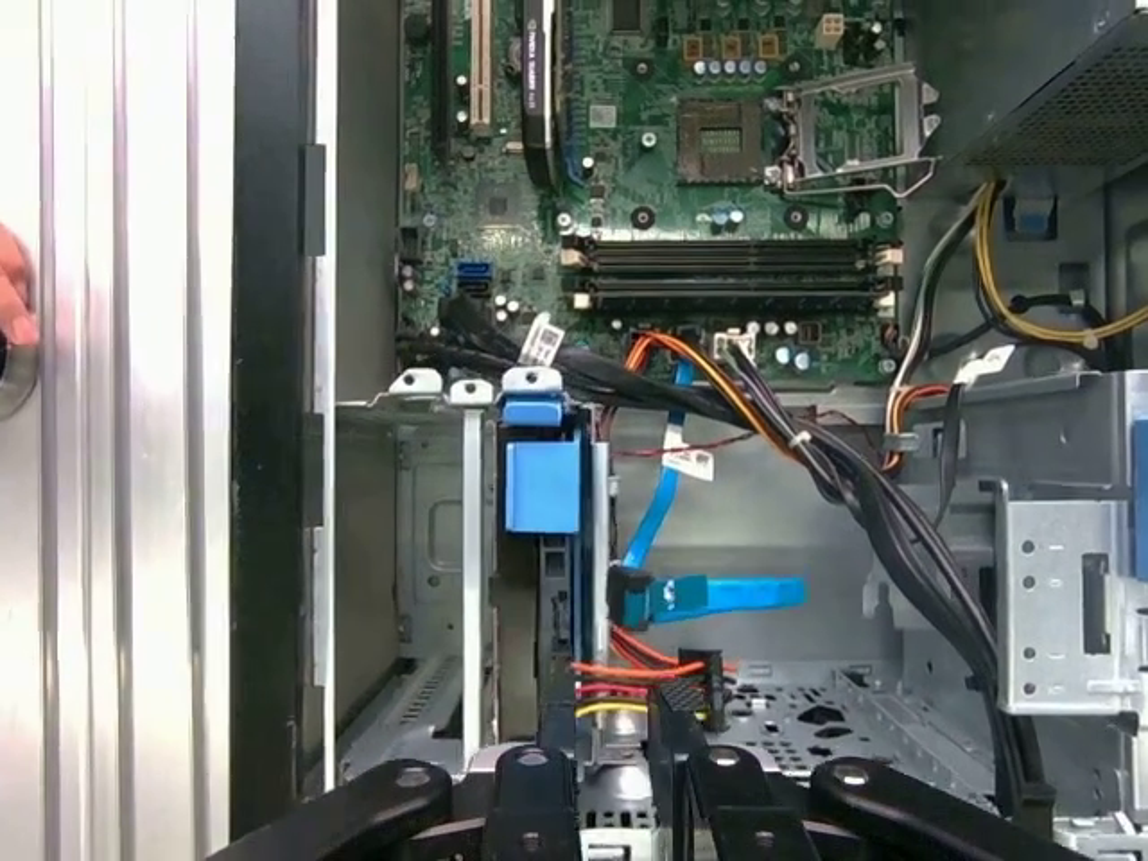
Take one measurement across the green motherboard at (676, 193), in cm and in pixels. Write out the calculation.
True span ≈ 23.9 cm
Edge pixels: (402, 193), (890, 193)
Span in the image = 890 - 402 = 488 px
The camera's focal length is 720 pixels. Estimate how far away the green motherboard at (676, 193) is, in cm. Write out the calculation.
Depth = focal length · true span / span in the image = 720 · 23.9 / 488 = 35.3 cm
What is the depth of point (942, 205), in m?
0.355
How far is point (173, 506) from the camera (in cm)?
37.4
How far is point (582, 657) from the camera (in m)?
0.218
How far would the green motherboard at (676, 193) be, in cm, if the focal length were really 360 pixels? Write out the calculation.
Depth = focal length · true span / span in the image = 360 · 23.9 / 488 = 17.6 cm
